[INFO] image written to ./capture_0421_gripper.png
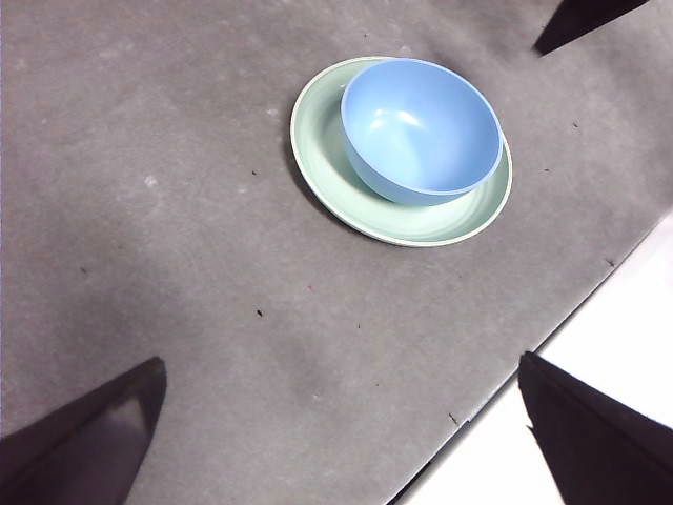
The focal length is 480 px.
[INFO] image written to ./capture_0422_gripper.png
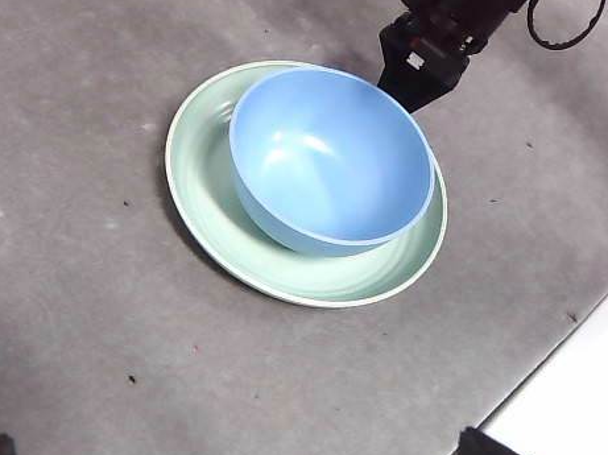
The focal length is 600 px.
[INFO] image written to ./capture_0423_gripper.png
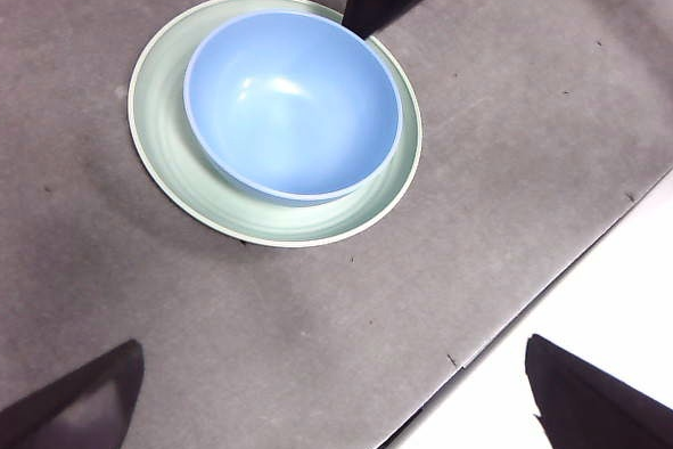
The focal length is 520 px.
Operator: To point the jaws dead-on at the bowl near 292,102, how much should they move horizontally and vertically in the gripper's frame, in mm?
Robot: left 34 mm; up 24 mm
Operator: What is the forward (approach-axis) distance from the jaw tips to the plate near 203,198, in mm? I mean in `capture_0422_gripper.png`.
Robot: 293 mm
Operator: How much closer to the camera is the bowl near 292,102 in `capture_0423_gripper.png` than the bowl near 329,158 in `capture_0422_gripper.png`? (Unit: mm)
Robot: 60 mm
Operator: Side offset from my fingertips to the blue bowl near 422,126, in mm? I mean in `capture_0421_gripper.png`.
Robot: right 71 mm
